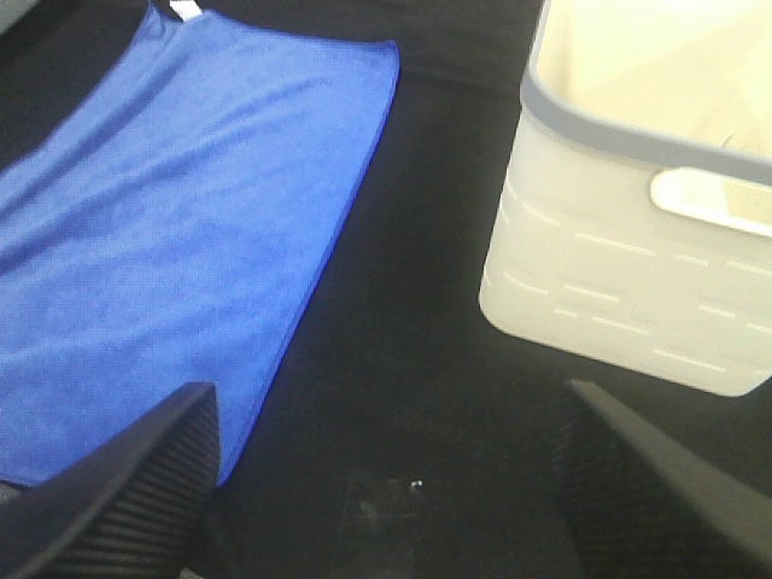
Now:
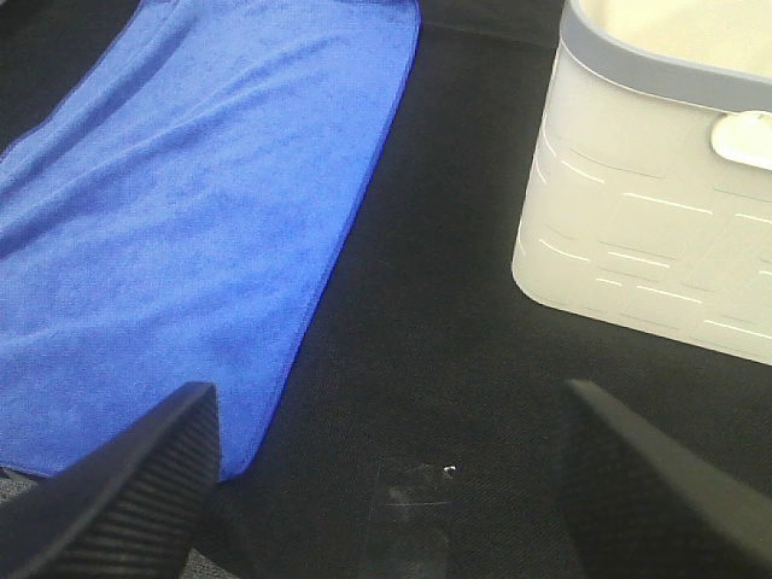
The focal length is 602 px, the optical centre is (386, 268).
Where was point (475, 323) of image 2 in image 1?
[444, 349]
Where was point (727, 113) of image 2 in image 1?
[664, 169]
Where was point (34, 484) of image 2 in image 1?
[21, 493]
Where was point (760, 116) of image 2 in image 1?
[692, 171]
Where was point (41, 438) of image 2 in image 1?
[29, 450]
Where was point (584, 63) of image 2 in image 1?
[541, 123]
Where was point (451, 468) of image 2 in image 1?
[418, 483]
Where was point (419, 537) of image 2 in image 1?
[386, 548]
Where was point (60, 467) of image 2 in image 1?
[47, 477]
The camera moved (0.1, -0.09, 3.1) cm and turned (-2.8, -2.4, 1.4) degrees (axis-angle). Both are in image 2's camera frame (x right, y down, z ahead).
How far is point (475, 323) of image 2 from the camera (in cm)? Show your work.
In image 1: (444, 349)
Lens distortion: small
Corrected for the turn = (444, 349) rotated by (2.8, 2.4, -1.4) degrees = (471, 318)
Shift in y = 318 − 323 = -5 px, too small to triangulate
Estimated depth ≈ 42.2 cm
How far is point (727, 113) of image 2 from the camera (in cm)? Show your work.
In image 1: (664, 169)
Lens distortion: small
Corrected for the turn = (664, 169) rotated by (2.8, 2.4, -1.4) degrees = (695, 129)
Shift in x = 695 − 727 = -32 px
Pixels from centre = 695 − 386 = 309 px
Depth = (focal length × move right − pixels from centre × move ahead) / shift = (602 × 0.1 − 309 × 3.1) / (-32) = (60.2 − 957.9) / (-32) = -897.7 / (-32) = 28.1 cm
